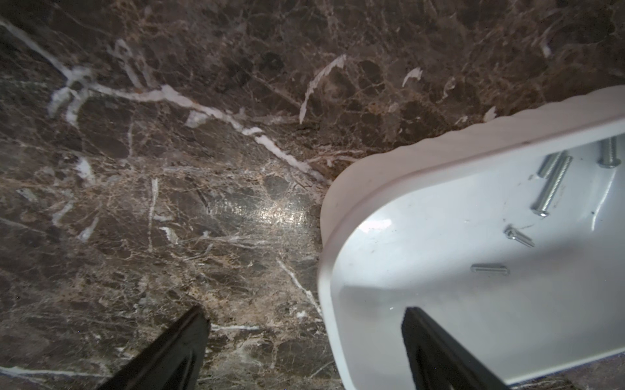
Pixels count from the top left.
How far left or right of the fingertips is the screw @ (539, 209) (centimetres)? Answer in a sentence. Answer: Laterally, the screw @ (539, 209) lies away from the gripper tips by 18.4 centimetres right.
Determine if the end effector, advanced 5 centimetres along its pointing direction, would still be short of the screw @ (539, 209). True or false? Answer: True
